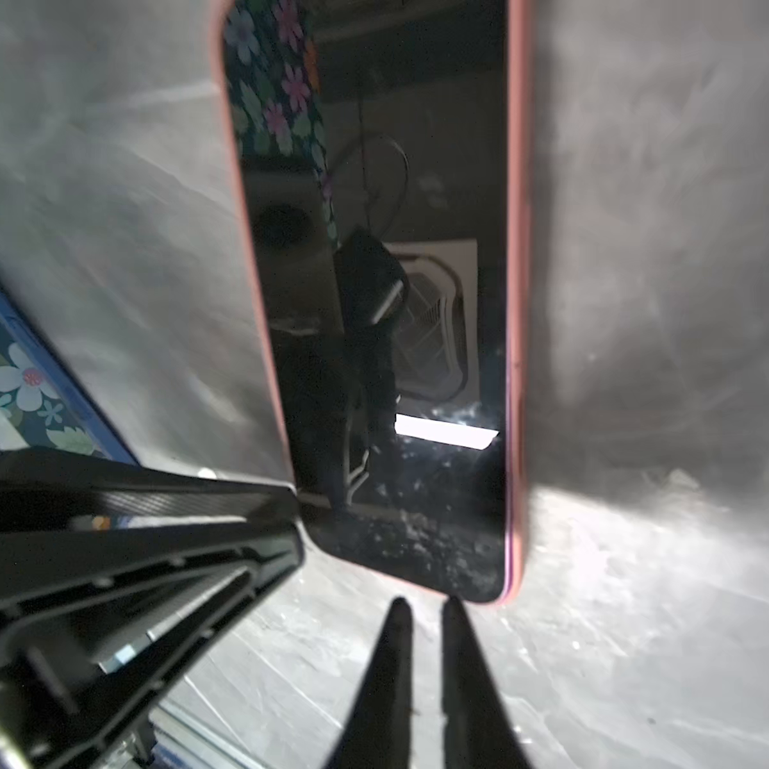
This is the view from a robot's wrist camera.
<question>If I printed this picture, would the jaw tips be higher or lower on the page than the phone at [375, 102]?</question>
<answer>Lower</answer>
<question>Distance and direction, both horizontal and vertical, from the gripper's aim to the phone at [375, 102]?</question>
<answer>Left 7 mm, up 94 mm</answer>
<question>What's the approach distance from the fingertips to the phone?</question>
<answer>38 mm</answer>
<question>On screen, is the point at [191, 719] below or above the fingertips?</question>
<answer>Below</answer>
